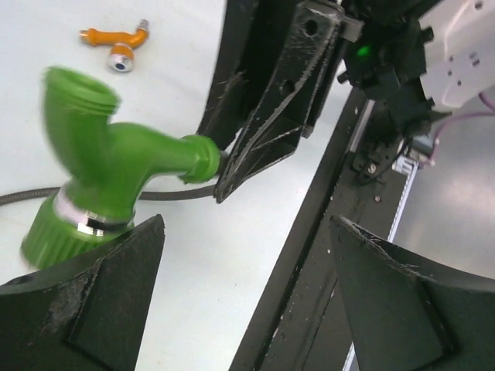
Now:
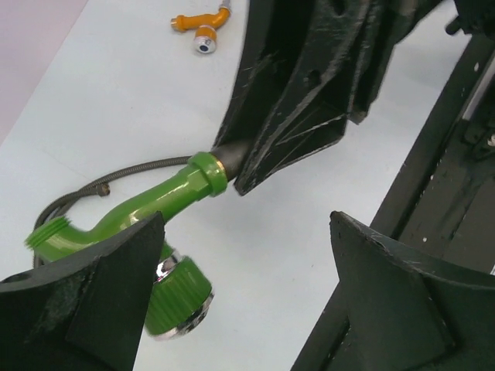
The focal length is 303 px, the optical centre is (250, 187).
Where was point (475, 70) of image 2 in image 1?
[355, 113]
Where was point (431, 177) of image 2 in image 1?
[331, 198]
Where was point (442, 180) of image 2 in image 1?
[339, 200]
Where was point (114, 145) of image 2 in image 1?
[1, 163]
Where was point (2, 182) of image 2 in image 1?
out of view
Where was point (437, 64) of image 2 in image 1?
[330, 106]
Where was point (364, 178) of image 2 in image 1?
[279, 199]
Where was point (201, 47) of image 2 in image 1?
[117, 65]
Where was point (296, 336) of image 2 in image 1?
[224, 355]
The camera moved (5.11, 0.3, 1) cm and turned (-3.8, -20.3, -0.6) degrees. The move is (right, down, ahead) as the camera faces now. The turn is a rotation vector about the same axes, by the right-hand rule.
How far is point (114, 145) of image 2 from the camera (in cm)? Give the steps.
Match in image 1: (1, 163)
Lens distortion: small
Without the rotation = (1, 163) rotated by (3.8, 20.3, 0.6) degrees = (144, 147)
Disparity in x = 144 - 114 = 30 px
Pixels from centre = 144 - 250 = -106 px
Depth = (focal length * move right - pixels from centre * move ahead) / disparity = (303 * 5.11 - (-106) * 1) / 30 = (1548.33 - (-106)) / 30 = 1654.33 / 30 = 55.1 cm
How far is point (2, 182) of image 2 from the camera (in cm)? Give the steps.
Match in image 1: out of view, so can't triangulate
Depth by eye ≈ 60.3 cm
